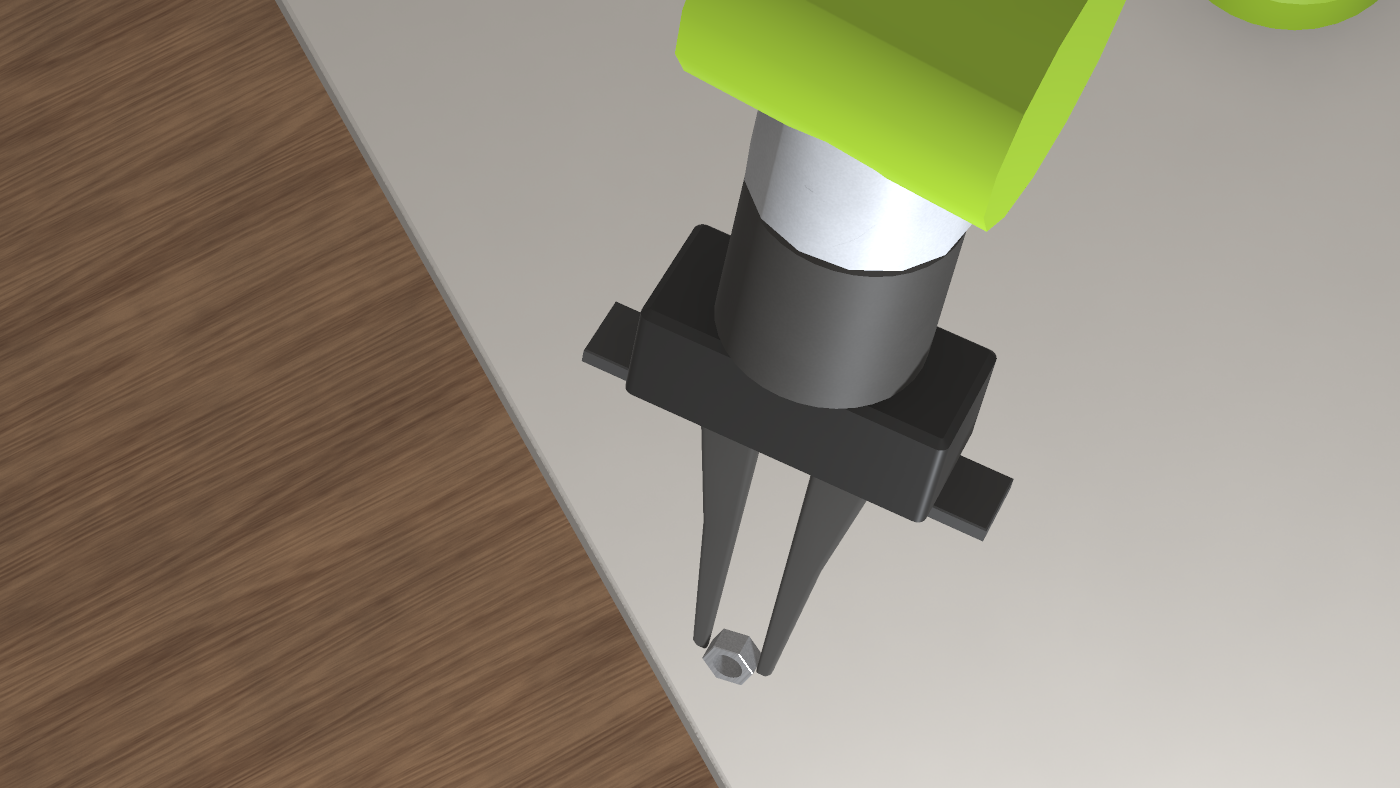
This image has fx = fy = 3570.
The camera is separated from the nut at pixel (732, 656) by one hundred seventeen centimetres.
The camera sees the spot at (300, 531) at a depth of two hundred eighteen centimetres.
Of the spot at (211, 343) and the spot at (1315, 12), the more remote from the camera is the spot at (211, 343).
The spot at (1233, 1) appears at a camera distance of one hundred fifty-nine centimetres.
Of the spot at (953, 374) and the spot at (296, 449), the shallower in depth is the spot at (953, 374).
